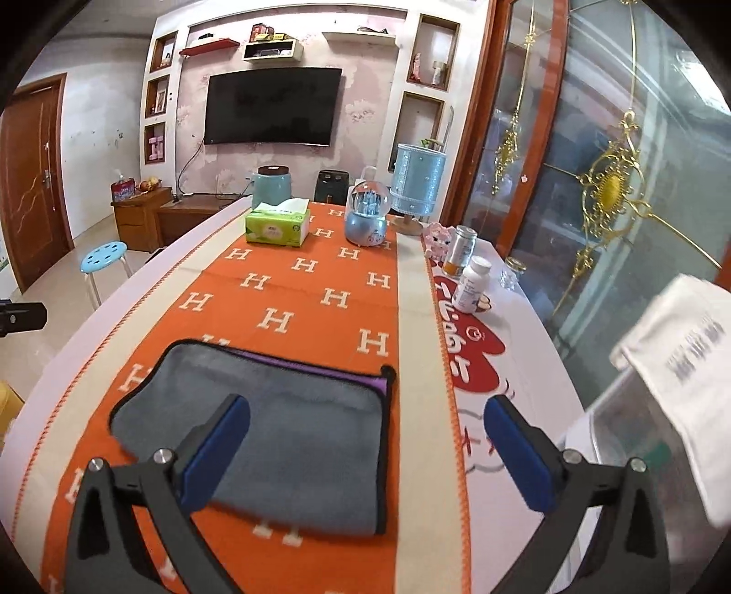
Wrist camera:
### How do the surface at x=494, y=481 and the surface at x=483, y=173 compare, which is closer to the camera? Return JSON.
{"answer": "surface at x=494, y=481"}

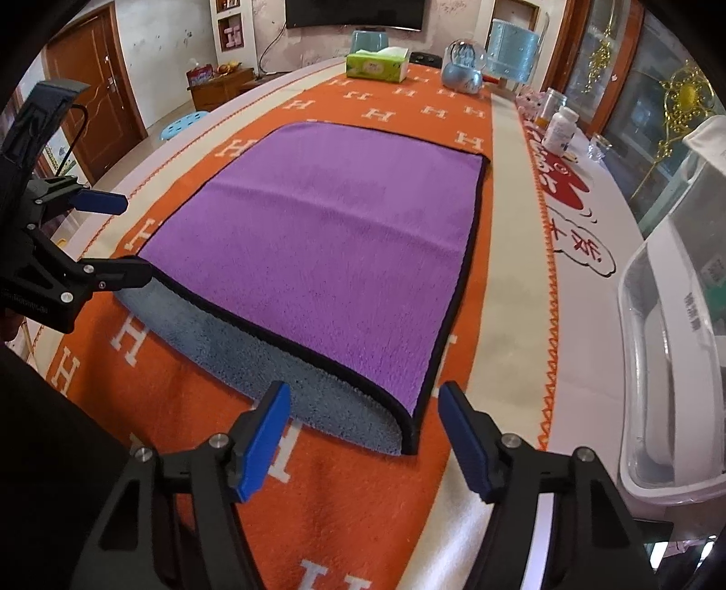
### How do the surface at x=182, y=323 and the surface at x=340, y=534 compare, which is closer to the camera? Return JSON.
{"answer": "surface at x=340, y=534"}

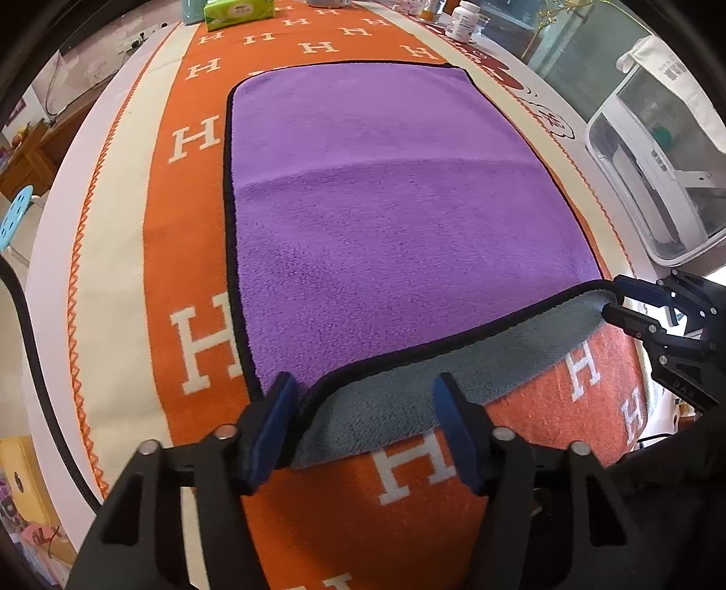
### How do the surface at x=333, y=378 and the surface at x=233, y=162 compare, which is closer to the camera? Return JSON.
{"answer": "surface at x=333, y=378"}

